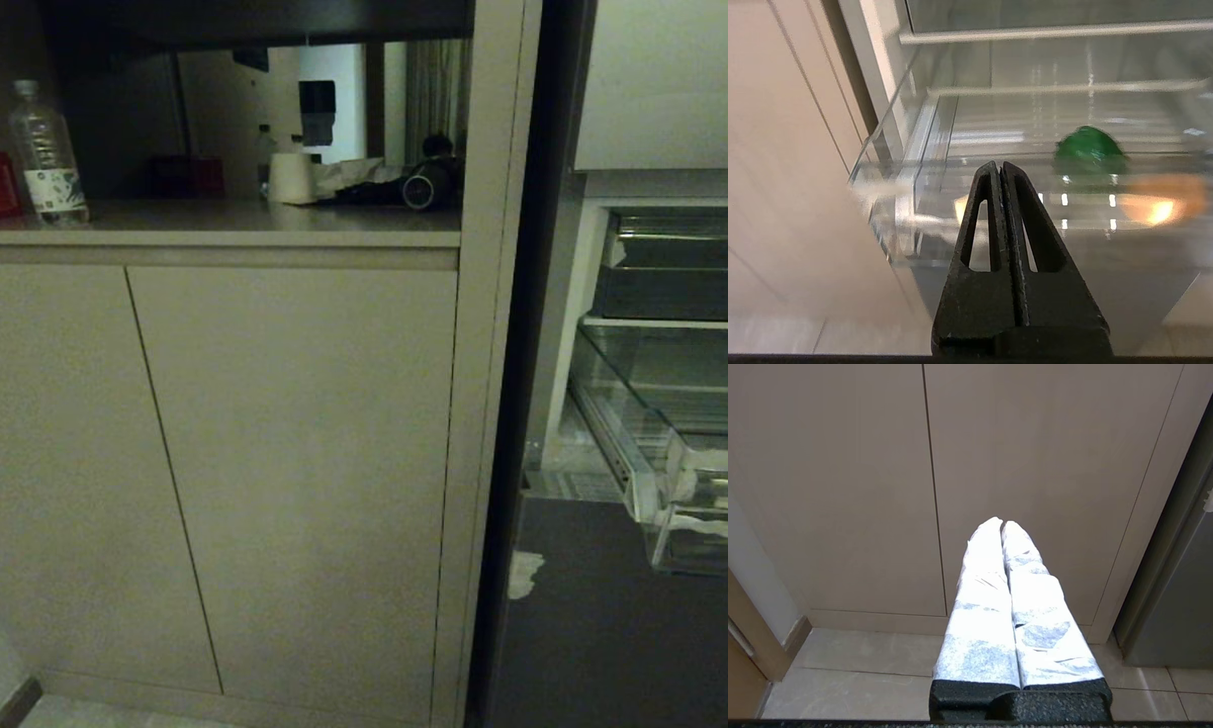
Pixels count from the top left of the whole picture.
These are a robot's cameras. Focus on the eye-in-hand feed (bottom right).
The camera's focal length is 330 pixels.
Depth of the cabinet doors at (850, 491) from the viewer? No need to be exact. Looks like 30 inches.
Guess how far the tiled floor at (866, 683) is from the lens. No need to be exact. About 39 inches from the camera.
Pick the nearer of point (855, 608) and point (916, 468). Point (916, 468), I think.
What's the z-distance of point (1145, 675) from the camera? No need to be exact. Point (1145, 675) sits about 40 inches away.
